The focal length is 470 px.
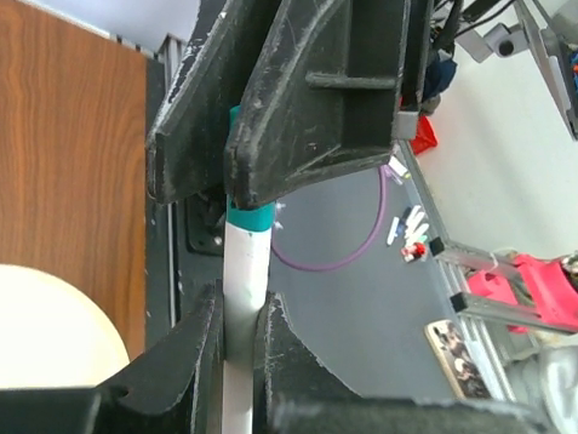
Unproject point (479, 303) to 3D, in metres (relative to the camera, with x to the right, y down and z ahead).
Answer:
(0.334, 0.152, 0.842)

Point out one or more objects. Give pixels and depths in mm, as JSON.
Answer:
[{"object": "white pen", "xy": [245, 285], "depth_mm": 125}]

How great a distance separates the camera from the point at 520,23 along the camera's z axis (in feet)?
2.606

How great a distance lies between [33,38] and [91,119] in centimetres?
13.4

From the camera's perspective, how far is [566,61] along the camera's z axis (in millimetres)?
624

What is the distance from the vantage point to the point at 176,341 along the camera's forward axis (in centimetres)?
9.8

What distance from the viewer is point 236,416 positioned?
13.4 cm

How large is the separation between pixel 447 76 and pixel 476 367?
3.164ft

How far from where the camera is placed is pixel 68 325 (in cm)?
39.7

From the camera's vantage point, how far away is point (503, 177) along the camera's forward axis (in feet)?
8.354

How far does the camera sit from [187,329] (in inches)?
4.15

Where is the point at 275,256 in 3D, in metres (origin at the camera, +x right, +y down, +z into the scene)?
(-0.018, 0.051, 0.616)

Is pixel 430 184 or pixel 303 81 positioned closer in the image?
pixel 303 81

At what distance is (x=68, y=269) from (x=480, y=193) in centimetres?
253.2

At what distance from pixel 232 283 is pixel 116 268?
380mm

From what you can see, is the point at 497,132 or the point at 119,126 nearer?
the point at 119,126

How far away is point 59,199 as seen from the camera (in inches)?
18.53

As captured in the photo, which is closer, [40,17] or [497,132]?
[40,17]
